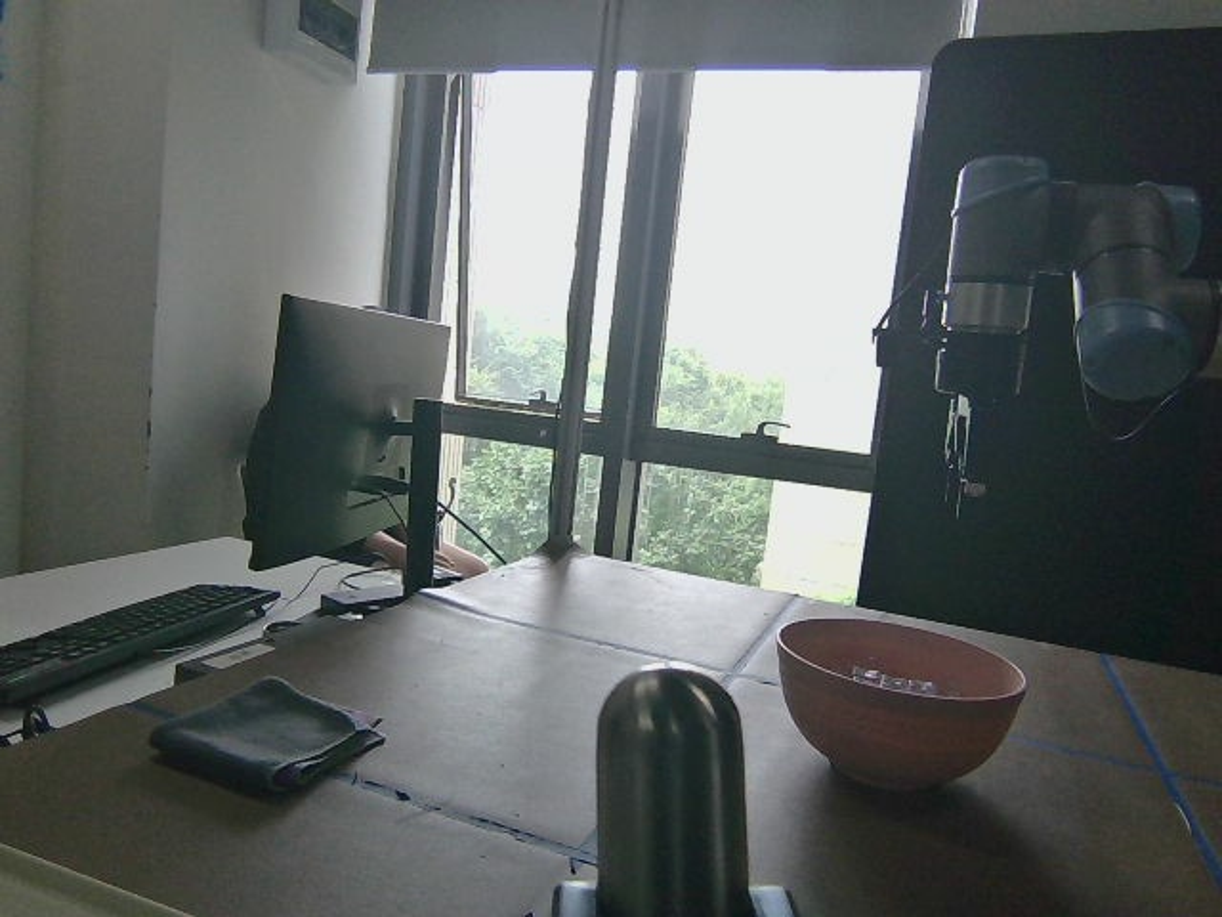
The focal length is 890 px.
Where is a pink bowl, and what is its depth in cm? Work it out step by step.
Position in the image: (930, 702)
Edge pixels: (784, 686), (1007, 727)
Size in the image = √((1007 - 784)² + (727 - 686)²) = 227 px
Real size ≈ 16.4 cm
Depth = focal length · real size / size in the image = 890 · 16.4 / 227 = 64.3 cm
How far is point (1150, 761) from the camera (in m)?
0.811
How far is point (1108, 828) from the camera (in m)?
0.668
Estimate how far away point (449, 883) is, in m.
0.515
